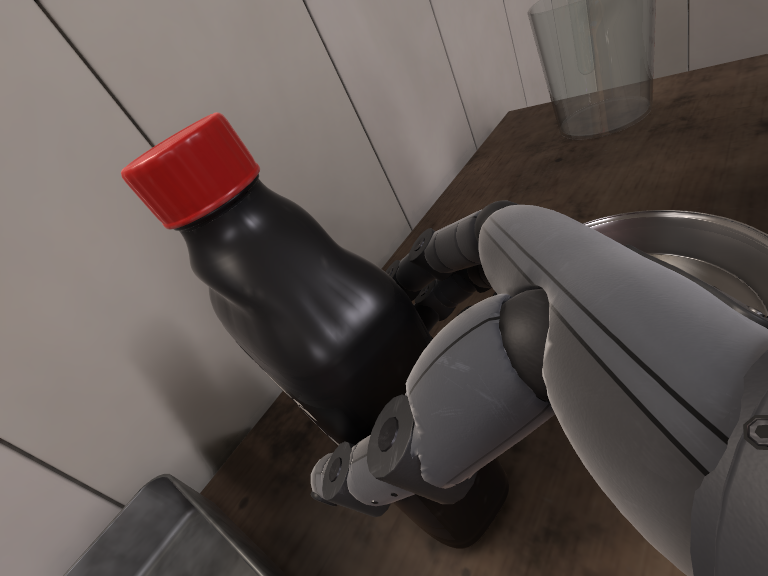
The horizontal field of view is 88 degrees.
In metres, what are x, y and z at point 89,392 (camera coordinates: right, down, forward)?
(-0.209, 0.074, 0.284)

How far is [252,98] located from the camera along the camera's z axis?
0.355 meters

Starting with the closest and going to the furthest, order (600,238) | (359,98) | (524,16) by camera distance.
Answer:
(600,238)
(359,98)
(524,16)

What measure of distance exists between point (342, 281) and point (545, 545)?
173mm

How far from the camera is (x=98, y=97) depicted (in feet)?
0.896

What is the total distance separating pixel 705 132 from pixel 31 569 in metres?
0.656

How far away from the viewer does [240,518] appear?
0.287m

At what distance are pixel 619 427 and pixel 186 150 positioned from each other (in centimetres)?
12.8

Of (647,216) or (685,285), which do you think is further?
(647,216)

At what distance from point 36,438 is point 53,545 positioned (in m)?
0.079

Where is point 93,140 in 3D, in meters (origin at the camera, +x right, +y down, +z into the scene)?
(-0.199, -0.101, 0.273)

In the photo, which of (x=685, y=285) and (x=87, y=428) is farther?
(x=87, y=428)

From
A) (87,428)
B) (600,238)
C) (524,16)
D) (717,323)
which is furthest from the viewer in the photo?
(524,16)

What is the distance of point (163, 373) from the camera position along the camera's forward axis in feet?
1.048

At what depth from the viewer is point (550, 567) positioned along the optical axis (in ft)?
0.625

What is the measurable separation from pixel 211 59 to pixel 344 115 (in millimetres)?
145

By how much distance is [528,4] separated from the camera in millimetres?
728

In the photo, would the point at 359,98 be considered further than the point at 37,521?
Yes

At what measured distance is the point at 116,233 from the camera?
288 mm

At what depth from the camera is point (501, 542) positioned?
20.7cm

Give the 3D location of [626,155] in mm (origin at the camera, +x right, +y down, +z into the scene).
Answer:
(252, -138, 415)

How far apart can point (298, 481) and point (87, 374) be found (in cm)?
16.7

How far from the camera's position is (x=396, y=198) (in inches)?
20.15
